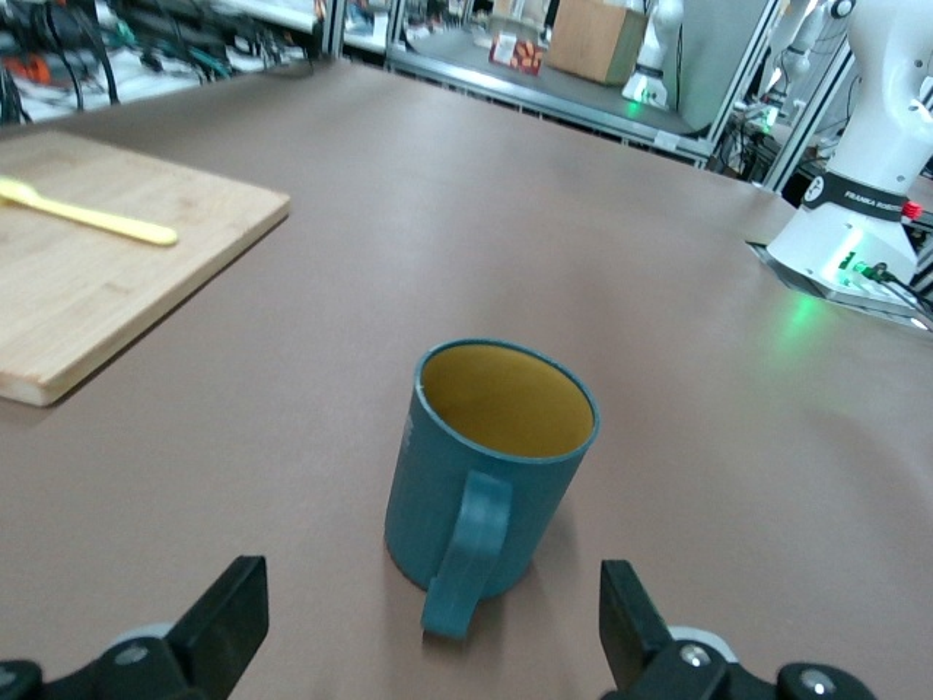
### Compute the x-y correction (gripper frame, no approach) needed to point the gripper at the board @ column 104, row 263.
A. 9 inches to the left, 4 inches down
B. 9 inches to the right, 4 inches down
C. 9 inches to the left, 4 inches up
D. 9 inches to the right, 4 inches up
C

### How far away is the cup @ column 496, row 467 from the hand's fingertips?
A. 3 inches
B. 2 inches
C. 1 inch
B

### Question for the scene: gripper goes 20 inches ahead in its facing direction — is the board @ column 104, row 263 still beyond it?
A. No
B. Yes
A

